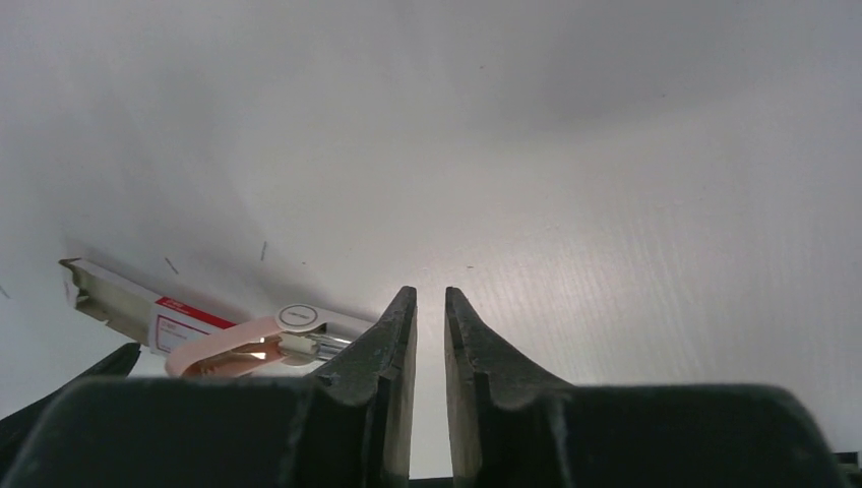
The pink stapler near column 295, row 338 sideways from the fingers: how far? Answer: 76 mm to the left.
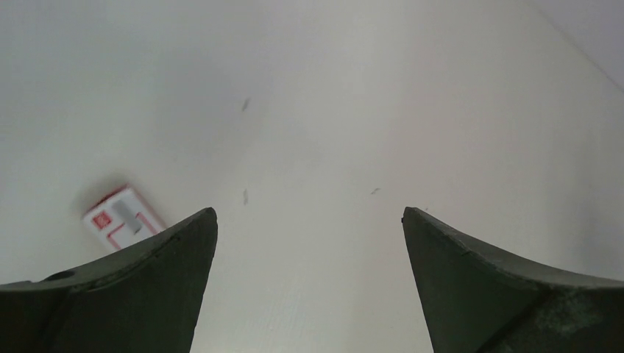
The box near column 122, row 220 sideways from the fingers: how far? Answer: 143 mm to the left.
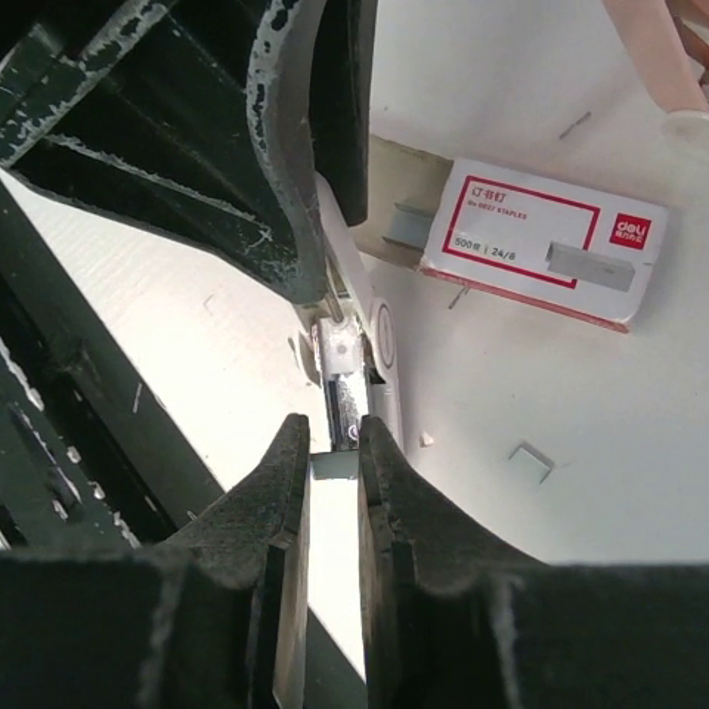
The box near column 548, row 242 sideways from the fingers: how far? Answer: 65 mm to the right.
